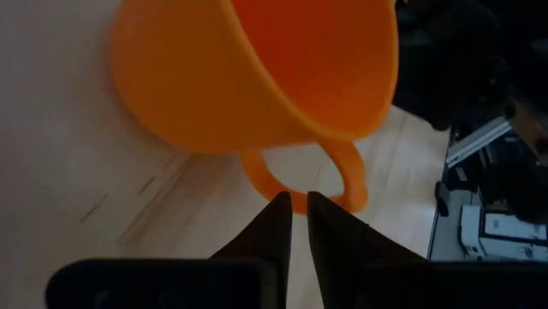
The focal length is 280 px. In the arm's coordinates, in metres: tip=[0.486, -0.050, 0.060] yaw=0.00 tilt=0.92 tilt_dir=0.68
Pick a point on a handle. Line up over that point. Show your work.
Handle: pixel (267, 180)
Where the gripper would land: (214, 206)
Gap right in the picture ≈ 0.017 m
Gap up in the picture ≈ 0.014 m
Picture right, in the arm's axes = (cos(yaw), sin(yaw)) = (cos(0.00), sin(0.00)) = (1.000, 0.000)
Picture up, in the arm's axes = (-sin(yaw), cos(yaw)) = (0.000, 1.000)
Move = gap right × picture right + gap up × picture up = 0.017 × (1.000, 0.000) + 0.014 × (0.000, 1.000) = (0.017, 0.014) m
Target = tip + move = (0.486, -0.050) + (0.017, 0.014) = (0.503, -0.036) m
Length of the move = √(0.017² + 0.014²) = 0.022 m
Lined up before the move (within 0.02 m)? 0.022 ≥ 0.02, so no
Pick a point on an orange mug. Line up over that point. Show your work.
Orange mug: pixel (250, 75)
Where the gripper would land: (214, 206)
Gap right in the picture ≈ -0.042 m, ignoring height (the point only appears right of the landing spot because of the viewpoint)
Gap up in the picture ≈ 0.034 m
Picture right, in the arm's axes = (cos(yaw), sin(yaw)) = (cos(0.00), sin(0.00)) = (1.000, 0.000)
Picture up, in the arm's axes = (-sin(yaw), cos(yaw)) = (0.000, 1.000)
Move = gap right × picture right + gap up × picture up = -0.042 × (1.000, 0.000) + 0.034 × (0.000, 1.000) = (-0.042, 0.034) m
Target = tip + move = (0.486, -0.050) + (-0.042, 0.034) = (0.444, -0.016) m
Length of the move = √((-0.042)² + 0.034²) = 0.054 m
Lined up before the move (within 0.02 m)? 0.054 ≥ 0.02, so no
